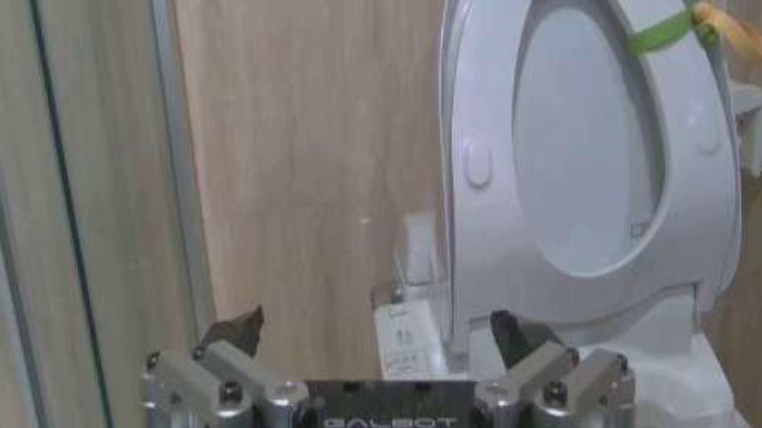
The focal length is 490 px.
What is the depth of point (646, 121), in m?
0.662
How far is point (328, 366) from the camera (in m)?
1.019
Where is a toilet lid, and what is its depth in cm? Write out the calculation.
Position in the image: (591, 173)
Opposite edges: (442, 109), (729, 109)
Size in the image = 729 - 442 = 287 px
Actual size ~ 37.2 cm
Depth = focal length * actual size / size in the image = 490 * 37.2 / 287 = 63.5 cm
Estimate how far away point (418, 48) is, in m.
0.933
